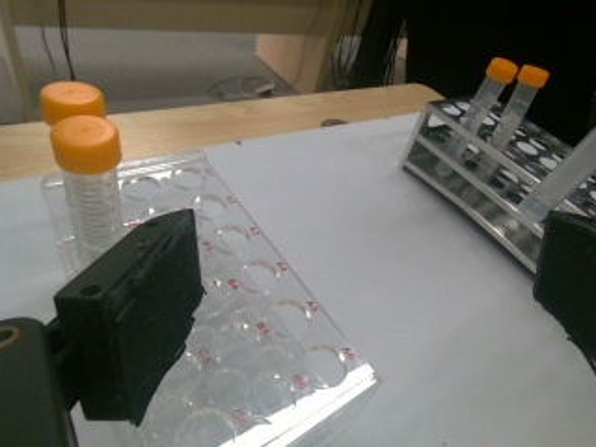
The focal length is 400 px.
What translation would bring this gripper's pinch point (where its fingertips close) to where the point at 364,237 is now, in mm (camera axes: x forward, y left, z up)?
(204, -34, -5)

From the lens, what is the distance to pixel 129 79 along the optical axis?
180.7cm

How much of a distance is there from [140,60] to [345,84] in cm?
104.1

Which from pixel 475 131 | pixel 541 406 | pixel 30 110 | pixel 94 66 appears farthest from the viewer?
pixel 94 66

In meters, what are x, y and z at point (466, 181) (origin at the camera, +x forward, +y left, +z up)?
(0.363, -0.156, 0.039)

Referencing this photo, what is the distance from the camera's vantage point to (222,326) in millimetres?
156

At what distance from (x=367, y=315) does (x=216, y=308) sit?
0.13 m

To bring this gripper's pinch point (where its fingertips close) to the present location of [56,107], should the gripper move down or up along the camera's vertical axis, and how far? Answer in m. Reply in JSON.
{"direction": "up", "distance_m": 0.048}

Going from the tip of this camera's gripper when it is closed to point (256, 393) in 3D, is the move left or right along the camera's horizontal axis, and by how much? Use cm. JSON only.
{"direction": "left", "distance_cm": 3.2}

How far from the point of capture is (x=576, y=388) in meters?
0.25

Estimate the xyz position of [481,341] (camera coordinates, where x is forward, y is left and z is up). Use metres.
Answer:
(0.263, -0.124, -0.080)

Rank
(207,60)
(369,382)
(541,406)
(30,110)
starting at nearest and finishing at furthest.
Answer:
(369,382), (541,406), (30,110), (207,60)

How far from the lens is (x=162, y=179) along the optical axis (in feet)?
0.68

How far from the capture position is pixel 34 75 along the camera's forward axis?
1.59 meters

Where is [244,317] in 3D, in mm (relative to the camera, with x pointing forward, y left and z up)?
(161, 21, -37)

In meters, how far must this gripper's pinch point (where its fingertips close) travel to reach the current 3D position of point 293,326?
0.07

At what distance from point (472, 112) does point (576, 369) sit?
0.21 meters

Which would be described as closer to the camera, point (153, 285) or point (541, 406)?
point (153, 285)

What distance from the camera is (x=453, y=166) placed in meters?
0.35

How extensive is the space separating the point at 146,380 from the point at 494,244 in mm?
335

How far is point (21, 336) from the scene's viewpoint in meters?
0.06

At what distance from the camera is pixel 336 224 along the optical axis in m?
0.32

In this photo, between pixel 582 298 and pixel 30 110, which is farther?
pixel 30 110

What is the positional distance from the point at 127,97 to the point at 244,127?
145.9cm

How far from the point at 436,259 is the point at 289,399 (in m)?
0.21

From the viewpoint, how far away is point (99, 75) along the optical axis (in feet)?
5.82

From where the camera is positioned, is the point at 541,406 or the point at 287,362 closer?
the point at 287,362
